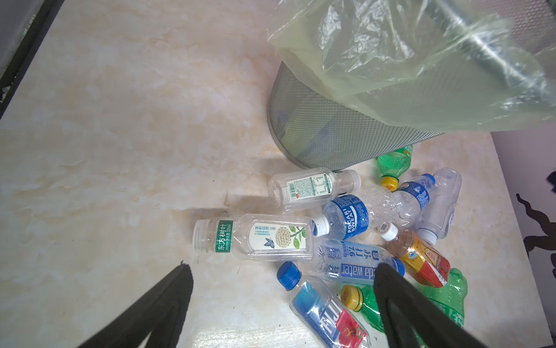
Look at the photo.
- What's the depth of the surface at (x=462, y=235) in this frame (millimetres)?
= 466
- What's the depth of the surface at (x=404, y=120) in this frame (millimetres)?
= 162
- What's the depth of the surface at (x=347, y=70) in this frame (millimetres)?
= 125
- What's the depth of the surface at (x=475, y=101) in this frame (millimetres)?
= 123
